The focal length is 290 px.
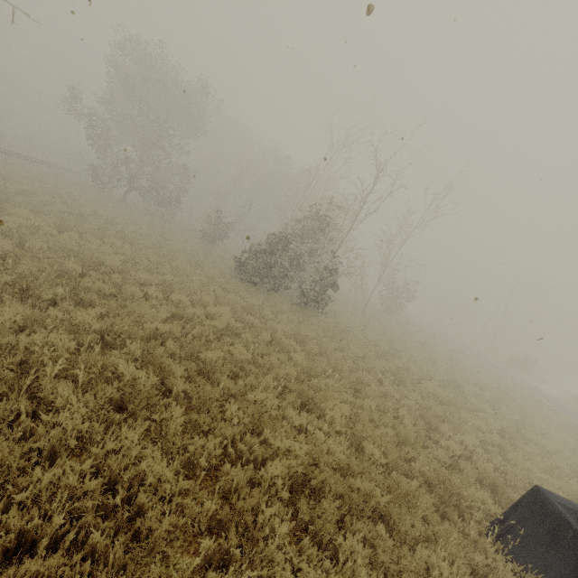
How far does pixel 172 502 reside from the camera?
3393mm

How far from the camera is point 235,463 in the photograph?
4770mm

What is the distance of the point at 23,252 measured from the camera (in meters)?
7.52

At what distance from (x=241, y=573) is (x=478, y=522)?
4.97 meters

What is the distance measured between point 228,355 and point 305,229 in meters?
12.4

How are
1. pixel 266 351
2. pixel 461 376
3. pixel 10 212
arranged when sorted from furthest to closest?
pixel 461 376
pixel 10 212
pixel 266 351

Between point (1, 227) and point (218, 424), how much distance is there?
32.2ft

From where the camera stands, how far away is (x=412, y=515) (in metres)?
4.67

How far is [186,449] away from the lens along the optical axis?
4.41m

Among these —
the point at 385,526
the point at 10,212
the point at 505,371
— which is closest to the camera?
the point at 385,526

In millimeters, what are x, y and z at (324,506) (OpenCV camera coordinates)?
(496, 3021, 4020)

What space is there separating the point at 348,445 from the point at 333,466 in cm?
107

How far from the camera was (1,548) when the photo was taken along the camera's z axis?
8.39ft

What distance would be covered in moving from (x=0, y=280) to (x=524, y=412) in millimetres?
20056

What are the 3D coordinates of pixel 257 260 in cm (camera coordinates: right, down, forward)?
(-179, -164, 1662)

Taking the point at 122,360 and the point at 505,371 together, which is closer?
the point at 122,360

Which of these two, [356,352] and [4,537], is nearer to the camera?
[4,537]

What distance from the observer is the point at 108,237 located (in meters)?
12.9

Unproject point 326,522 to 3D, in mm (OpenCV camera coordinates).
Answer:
(517, 3220, 3986)

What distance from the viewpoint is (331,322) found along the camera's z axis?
55.3 feet

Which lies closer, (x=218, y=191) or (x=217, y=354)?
(x=217, y=354)

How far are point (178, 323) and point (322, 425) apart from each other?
478 centimetres

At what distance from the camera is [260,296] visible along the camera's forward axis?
585 inches
